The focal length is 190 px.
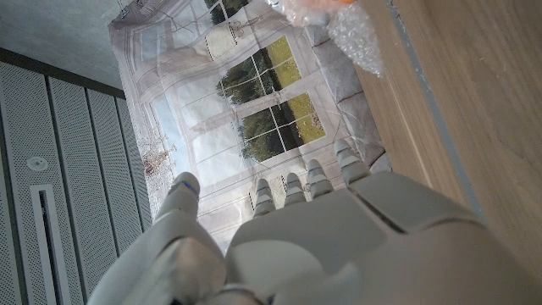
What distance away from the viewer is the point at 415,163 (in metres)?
0.374

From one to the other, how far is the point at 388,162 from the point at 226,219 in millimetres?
479

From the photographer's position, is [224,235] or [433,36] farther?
[224,235]

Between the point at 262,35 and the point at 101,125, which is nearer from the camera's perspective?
the point at 262,35

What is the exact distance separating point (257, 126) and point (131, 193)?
1.274 meters

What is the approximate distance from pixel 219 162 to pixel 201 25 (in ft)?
1.677

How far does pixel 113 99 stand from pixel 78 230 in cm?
92.4

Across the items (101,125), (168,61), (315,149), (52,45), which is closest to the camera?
(315,149)

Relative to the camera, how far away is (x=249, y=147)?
56.5cm

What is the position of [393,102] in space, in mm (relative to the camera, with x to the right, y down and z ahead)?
(258, -102, 385)

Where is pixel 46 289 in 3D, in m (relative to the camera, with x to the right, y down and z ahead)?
(-1.015, 0.557, 0.868)

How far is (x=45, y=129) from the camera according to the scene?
1.041 m

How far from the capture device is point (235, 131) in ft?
1.911

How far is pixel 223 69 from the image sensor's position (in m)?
0.658

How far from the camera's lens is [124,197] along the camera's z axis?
1.309 meters

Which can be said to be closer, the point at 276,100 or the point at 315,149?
the point at 315,149

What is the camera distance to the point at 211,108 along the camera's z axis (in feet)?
2.011

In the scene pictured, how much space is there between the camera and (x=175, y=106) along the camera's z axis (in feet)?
2.156

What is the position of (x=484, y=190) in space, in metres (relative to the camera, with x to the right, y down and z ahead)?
(0.267, 0.037, 0.231)

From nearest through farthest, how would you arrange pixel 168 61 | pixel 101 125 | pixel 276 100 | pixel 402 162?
pixel 402 162
pixel 276 100
pixel 168 61
pixel 101 125

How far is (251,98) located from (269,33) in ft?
0.699

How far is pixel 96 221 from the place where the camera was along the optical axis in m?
1.119

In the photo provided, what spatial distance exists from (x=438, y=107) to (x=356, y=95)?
0.289 meters
